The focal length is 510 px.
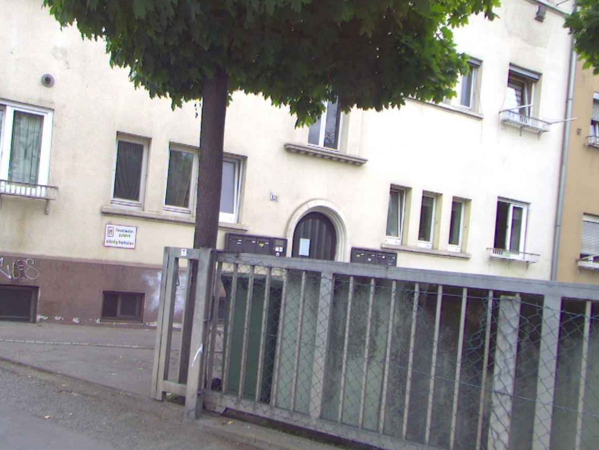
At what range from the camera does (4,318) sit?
6933 millimetres

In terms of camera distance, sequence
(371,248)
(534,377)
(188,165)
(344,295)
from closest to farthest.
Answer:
(534,377)
(344,295)
(188,165)
(371,248)

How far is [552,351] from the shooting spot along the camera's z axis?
296 centimetres

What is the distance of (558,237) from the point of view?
13.2 m

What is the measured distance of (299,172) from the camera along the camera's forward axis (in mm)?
9480

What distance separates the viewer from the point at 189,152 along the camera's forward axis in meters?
8.54

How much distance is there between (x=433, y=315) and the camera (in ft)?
10.9

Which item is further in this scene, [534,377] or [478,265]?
[478,265]

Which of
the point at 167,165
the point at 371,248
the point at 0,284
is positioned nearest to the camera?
the point at 0,284

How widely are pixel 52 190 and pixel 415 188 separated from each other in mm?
7033

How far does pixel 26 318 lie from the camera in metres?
7.08

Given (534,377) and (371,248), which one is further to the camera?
(371,248)

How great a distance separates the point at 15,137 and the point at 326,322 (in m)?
5.91

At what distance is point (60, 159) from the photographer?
286 inches

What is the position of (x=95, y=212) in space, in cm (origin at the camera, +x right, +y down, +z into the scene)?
(-311, -19, 753)

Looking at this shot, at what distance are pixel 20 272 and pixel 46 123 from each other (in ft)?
6.97

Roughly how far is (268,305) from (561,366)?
1.89 meters

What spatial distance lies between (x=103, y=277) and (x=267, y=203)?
3.09 m

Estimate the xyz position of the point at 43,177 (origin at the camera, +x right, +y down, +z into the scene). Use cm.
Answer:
(-375, -68, 719)

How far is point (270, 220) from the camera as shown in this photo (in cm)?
914

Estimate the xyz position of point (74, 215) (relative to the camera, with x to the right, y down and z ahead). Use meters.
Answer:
(-3.37, -0.14, 7.36)

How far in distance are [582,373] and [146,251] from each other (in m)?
6.35

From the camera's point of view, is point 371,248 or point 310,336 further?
point 371,248
